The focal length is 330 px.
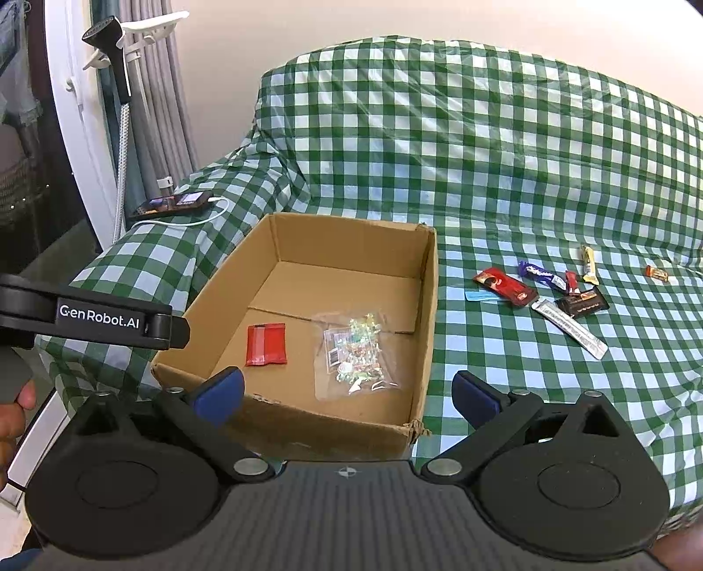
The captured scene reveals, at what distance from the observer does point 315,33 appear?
710mm

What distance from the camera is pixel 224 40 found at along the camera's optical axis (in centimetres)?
76.6

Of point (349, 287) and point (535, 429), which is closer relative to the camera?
point (535, 429)

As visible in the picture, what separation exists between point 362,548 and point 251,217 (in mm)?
639

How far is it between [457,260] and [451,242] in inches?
2.75

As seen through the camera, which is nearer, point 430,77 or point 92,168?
point 430,77

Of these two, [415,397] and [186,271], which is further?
[186,271]

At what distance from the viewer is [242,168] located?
26.82 inches

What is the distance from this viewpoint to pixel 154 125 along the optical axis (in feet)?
2.68

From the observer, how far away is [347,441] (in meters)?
0.28

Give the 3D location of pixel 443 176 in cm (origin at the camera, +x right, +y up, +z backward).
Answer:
(22.0, 27.2, -70.7)

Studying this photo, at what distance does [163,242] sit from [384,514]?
0.52 meters

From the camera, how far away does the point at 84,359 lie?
30.1 cm

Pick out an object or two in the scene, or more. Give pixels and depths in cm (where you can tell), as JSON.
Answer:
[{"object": "small orange candy", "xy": [657, 273]}, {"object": "phone", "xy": [174, 204], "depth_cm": 52.1}, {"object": "silver stick", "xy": [569, 327], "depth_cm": 47.7}, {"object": "dark packet", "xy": [582, 303], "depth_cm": 50.7}, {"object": "open cardboard box", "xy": [429, 308], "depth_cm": 39.3}, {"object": "red snack packet", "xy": [266, 344], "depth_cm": 45.3}]

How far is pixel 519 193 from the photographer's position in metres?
0.68

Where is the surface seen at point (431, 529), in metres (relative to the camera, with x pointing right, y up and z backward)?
(0.013, -0.037, -0.040)

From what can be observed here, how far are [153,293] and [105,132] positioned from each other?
80.0cm

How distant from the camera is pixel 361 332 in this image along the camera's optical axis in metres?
0.47
